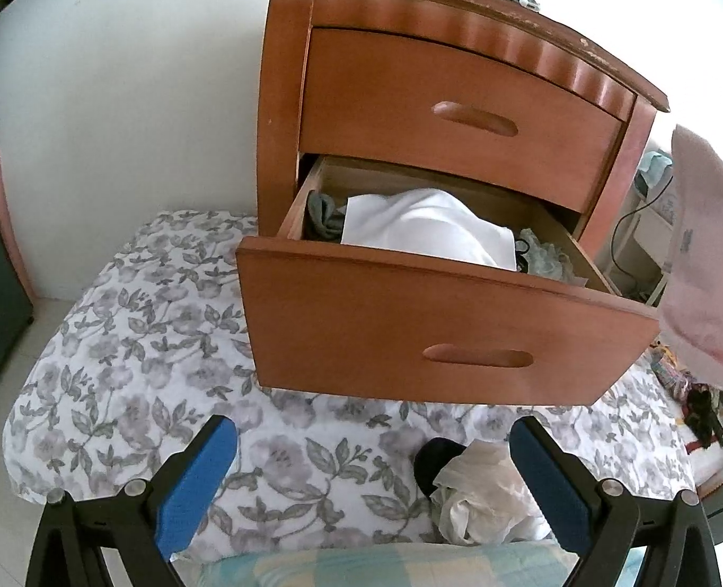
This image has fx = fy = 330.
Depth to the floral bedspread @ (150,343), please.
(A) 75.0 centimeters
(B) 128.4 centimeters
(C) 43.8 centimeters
(C)

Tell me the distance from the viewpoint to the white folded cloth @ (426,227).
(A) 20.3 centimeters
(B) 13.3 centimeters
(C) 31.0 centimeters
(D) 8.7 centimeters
(C)

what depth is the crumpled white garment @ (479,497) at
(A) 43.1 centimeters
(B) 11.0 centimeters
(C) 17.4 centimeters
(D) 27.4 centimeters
(D)

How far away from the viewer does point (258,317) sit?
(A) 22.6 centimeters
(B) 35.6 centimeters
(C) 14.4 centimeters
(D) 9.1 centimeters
(A)

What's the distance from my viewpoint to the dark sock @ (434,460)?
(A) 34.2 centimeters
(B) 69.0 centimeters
(A)

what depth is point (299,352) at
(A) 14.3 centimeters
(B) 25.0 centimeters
(B)

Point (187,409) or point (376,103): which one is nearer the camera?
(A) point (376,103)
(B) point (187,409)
(A)

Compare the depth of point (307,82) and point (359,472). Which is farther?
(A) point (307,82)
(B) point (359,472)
(B)

